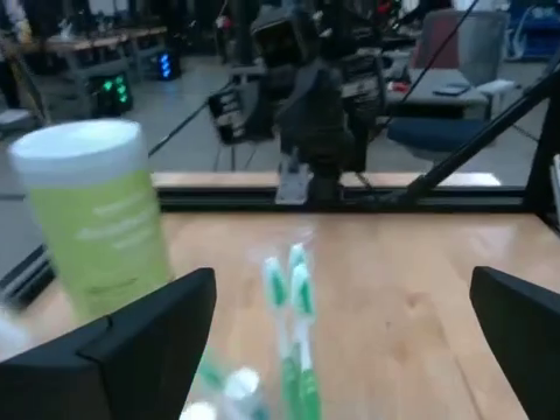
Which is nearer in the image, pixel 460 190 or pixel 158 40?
pixel 460 190

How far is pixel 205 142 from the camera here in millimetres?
3514

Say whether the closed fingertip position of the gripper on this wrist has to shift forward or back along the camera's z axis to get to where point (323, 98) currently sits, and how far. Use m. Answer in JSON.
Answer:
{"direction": "forward", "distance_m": 0.232}

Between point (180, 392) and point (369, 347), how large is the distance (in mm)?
333

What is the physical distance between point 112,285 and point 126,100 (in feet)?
15.933

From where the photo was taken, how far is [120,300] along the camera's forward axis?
380mm

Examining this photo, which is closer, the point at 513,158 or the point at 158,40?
the point at 513,158

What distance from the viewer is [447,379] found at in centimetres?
34.2

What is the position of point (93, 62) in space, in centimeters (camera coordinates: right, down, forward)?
(-212.8, -169.6, 448.4)

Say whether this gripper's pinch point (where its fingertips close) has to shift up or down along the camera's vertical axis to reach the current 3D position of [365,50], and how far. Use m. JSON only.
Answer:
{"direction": "up", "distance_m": 0.165}

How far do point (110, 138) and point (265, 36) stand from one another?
169 millimetres

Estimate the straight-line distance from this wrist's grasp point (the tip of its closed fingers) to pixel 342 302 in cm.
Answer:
35.1

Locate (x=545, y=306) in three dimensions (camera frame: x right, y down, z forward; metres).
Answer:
(0.055, 0.020, 0.074)

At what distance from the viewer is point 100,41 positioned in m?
4.360

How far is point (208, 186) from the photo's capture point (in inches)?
28.38

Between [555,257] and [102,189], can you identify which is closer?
[102,189]

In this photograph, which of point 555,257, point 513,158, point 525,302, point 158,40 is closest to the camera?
point 525,302

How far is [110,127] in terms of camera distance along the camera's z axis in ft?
1.209

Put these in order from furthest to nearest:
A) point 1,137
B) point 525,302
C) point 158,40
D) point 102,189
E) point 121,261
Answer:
point 158,40, point 1,137, point 121,261, point 102,189, point 525,302

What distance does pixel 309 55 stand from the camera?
357mm

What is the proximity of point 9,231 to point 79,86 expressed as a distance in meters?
2.520

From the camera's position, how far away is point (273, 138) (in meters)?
0.379

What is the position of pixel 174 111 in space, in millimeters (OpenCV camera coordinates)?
(-1240, -1167, 4573)

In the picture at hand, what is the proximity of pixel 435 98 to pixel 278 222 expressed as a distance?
2.347ft

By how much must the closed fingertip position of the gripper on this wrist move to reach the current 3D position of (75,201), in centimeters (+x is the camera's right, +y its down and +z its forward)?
(-18.8, -2.7, 21.7)

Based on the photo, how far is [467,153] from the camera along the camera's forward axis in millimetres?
570

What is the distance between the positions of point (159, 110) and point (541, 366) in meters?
4.967
